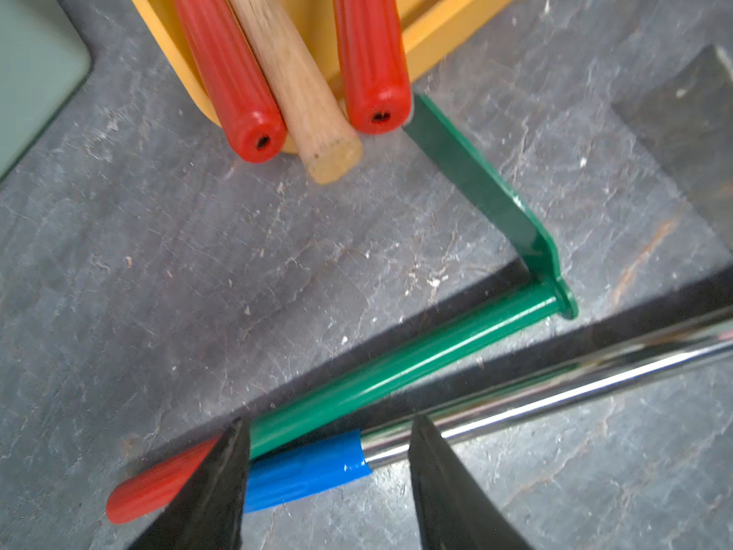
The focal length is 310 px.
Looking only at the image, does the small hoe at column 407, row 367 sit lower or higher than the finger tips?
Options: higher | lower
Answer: higher
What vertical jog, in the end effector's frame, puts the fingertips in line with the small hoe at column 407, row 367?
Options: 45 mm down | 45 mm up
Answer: 45 mm down
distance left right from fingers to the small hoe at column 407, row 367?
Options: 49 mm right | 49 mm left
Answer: 49 mm right
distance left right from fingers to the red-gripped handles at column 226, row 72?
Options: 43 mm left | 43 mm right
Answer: 43 mm left
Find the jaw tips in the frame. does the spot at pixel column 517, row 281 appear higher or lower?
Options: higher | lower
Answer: higher
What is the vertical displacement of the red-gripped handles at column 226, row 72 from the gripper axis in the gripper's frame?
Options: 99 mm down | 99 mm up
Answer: 99 mm up
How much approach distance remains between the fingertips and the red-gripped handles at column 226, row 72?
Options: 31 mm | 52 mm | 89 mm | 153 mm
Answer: 89 mm
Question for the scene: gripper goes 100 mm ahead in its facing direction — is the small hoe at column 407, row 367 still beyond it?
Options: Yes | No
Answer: No
